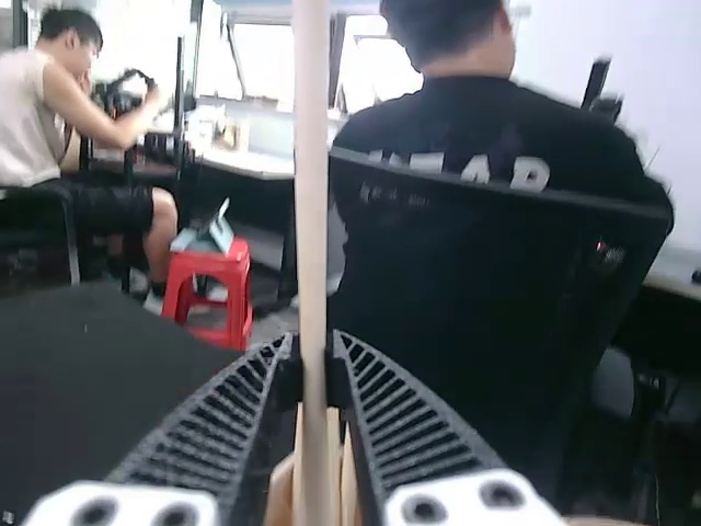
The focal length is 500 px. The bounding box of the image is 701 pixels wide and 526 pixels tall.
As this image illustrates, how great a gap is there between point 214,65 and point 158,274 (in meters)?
0.991

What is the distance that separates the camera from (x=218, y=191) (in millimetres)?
1928

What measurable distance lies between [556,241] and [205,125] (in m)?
1.681

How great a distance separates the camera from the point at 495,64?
0.639 metres

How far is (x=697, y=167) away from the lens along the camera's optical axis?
153.0cm

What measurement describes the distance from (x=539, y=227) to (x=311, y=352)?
47.0 cm

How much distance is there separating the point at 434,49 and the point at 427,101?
70 millimetres

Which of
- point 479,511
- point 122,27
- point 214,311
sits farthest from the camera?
point 122,27

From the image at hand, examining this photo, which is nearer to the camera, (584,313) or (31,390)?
(31,390)

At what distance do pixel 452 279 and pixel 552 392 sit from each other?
18.0 cm

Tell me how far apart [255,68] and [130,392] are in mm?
1837

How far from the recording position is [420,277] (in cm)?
61.6

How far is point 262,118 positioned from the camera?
204.8 cm

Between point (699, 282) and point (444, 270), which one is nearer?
point (444, 270)

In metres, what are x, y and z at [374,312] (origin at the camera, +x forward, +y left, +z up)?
(0.666, -0.040, -0.077)

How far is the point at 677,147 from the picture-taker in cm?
155.7

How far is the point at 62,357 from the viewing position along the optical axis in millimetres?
435

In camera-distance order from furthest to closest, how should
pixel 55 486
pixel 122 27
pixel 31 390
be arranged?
pixel 122 27
pixel 31 390
pixel 55 486

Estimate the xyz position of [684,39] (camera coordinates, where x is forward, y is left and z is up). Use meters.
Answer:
(1.502, -1.031, 0.654)

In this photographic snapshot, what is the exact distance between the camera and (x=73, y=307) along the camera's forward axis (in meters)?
0.514

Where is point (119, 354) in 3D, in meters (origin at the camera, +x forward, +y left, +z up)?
(0.452, 0.203, -0.090)

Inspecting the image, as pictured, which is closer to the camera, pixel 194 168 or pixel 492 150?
pixel 492 150

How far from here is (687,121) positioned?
1.533 metres
